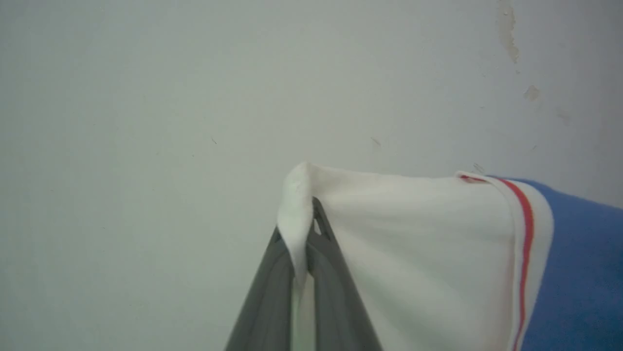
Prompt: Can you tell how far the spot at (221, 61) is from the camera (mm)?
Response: about 352 mm

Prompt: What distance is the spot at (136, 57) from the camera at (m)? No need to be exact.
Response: about 0.34 m

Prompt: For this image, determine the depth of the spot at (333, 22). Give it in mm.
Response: about 373 mm

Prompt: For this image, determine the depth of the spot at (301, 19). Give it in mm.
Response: about 368 mm

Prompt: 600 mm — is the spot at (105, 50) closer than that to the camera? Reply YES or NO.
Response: YES

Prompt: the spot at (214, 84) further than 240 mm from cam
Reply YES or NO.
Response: YES

